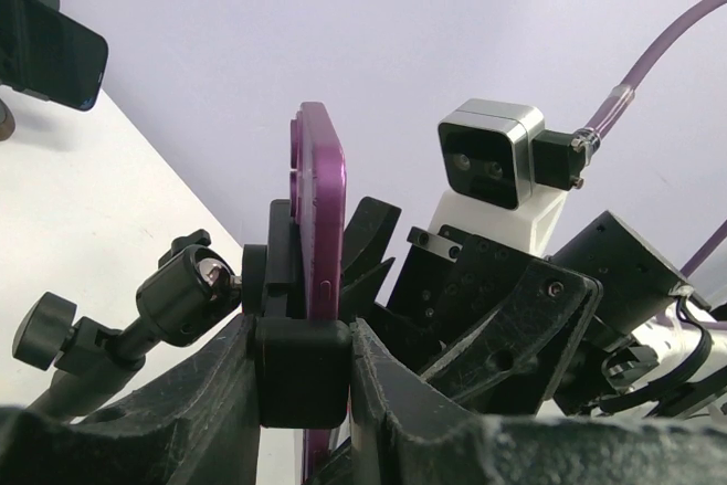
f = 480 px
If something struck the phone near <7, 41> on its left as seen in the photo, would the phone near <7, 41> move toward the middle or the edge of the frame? the middle
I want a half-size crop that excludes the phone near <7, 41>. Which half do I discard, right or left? left
